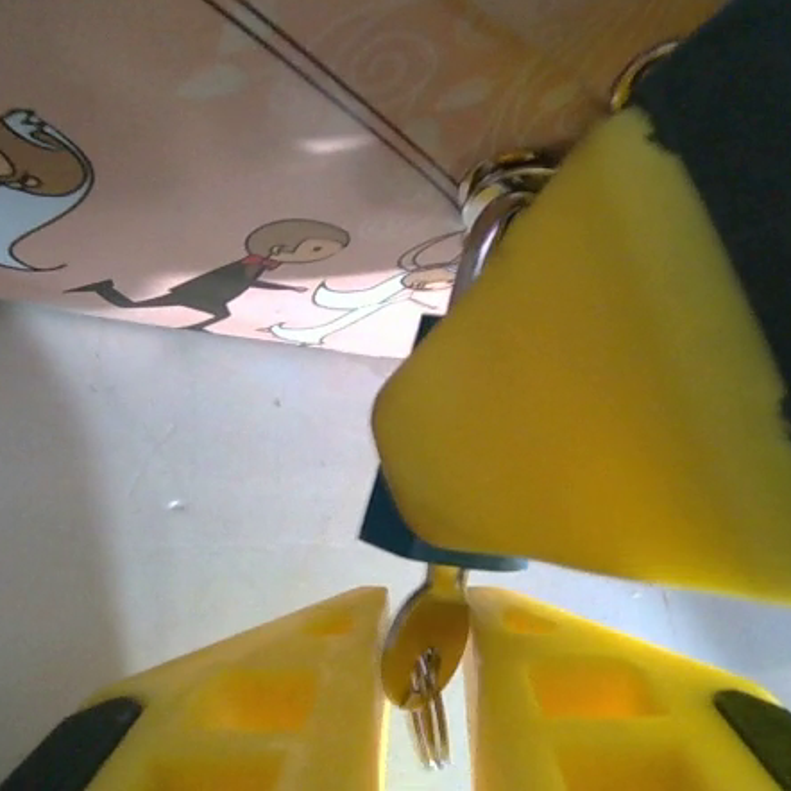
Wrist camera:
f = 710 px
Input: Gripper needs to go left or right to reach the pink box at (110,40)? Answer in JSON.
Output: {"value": "left"}
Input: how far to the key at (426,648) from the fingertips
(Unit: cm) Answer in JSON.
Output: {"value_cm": 0.6}
